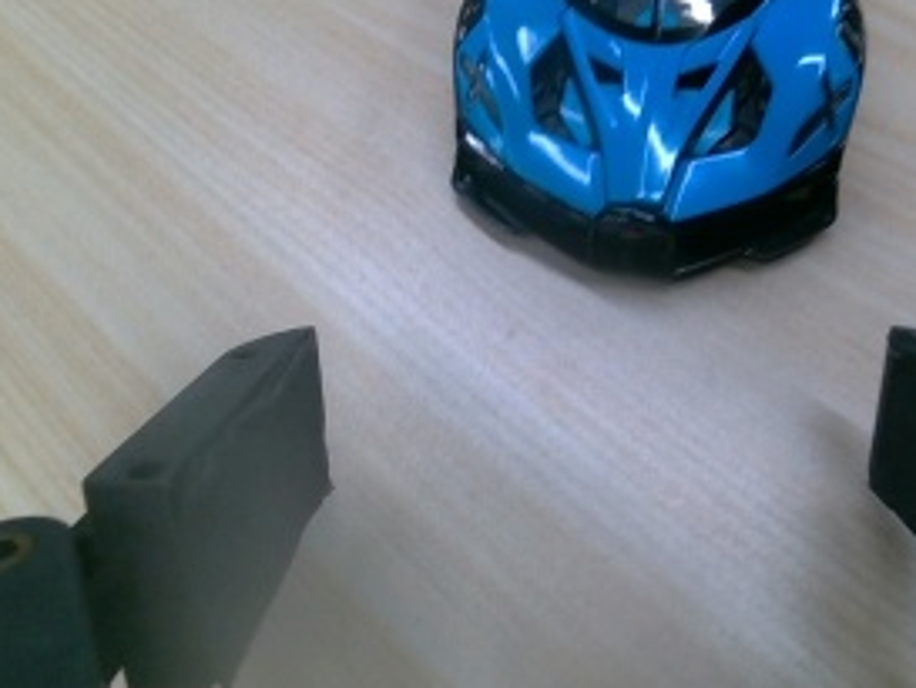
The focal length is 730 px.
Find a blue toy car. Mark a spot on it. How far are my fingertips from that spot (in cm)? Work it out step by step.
Where the fingertips would meet: pixel (593, 363), depth ≈ 11.2 cm
Blue toy car: pixel (659, 45), depth ≈ 11.9 cm
Forward = object depth - fingertip depth = 11.9 - 11.2 = 0.7 cm
Right of the fingertips ≈ 1.1 cm
Down from the fingertips ≈ -5.2 cm
Straight-line distance = sqrt(forward^2 + right^2 + down^2) = sqrt(0.7^2 + 1.1^2 + (-5.2)^2) = 5.4 cm
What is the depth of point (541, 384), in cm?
12.0
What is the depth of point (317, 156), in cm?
14.5
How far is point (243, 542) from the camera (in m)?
0.073
